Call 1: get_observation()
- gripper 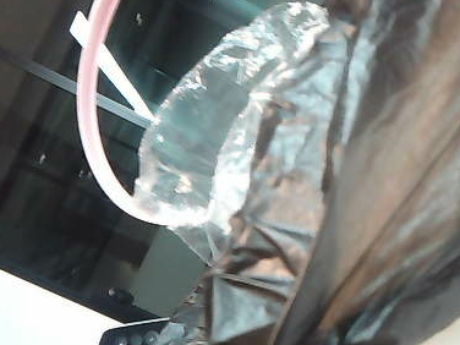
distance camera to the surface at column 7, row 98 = 10.9 ft
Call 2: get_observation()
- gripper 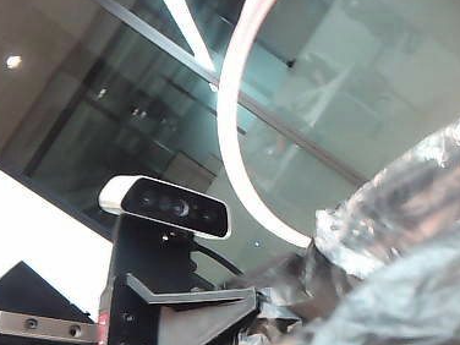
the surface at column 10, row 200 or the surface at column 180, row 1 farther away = The surface at column 180, row 1
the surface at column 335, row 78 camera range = 9.3 ft
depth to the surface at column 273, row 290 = 0.8 ft
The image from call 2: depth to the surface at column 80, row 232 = 3.4 ft
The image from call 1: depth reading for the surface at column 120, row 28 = 10.8 ft
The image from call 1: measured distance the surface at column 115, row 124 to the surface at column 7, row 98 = 2.2 ft
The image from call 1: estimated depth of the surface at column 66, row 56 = 11.4 ft
